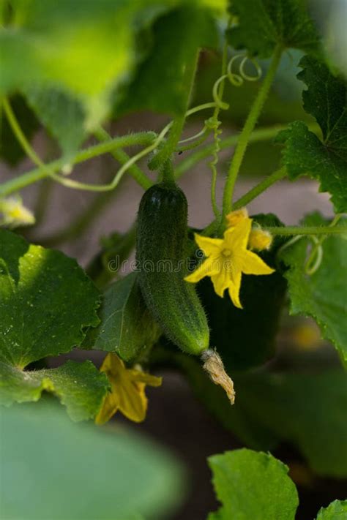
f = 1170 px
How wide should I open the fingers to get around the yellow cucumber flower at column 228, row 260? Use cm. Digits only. 4.1
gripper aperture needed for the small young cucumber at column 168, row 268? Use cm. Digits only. 2.5
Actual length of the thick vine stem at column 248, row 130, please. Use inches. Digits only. 3.8
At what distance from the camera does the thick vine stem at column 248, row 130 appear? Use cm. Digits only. 60.7
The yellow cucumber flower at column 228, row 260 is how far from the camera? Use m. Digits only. 0.592
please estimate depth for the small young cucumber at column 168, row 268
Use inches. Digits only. 24.0
